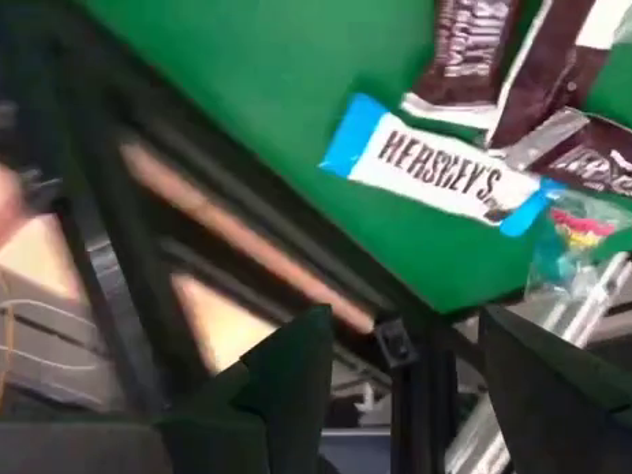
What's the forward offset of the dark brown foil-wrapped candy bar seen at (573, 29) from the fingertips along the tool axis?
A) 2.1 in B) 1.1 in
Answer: A
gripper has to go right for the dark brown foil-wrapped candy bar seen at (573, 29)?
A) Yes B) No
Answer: A
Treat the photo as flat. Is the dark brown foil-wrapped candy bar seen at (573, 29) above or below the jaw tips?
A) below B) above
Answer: B
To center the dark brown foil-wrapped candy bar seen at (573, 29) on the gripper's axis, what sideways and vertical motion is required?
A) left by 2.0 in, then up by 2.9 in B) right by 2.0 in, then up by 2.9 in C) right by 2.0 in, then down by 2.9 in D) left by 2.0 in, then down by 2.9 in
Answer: B
